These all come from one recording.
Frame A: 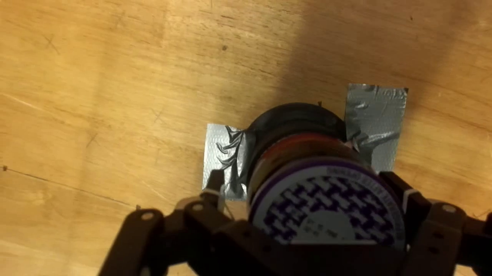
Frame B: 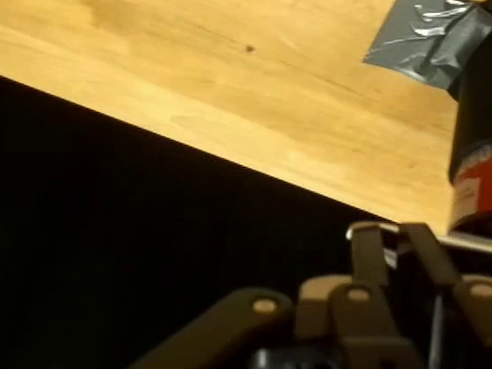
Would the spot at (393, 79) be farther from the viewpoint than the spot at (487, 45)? Yes
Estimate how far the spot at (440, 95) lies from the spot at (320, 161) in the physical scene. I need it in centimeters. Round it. Around 13 cm
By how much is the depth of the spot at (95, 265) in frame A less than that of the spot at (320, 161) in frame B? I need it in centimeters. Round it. 18 cm
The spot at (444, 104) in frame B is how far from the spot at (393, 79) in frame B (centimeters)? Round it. Around 4 cm
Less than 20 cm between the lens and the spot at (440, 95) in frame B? No
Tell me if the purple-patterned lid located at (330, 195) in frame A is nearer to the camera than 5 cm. No
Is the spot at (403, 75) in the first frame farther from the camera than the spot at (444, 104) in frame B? No
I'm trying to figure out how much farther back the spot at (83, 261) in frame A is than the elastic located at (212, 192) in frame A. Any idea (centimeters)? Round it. Around 16 cm
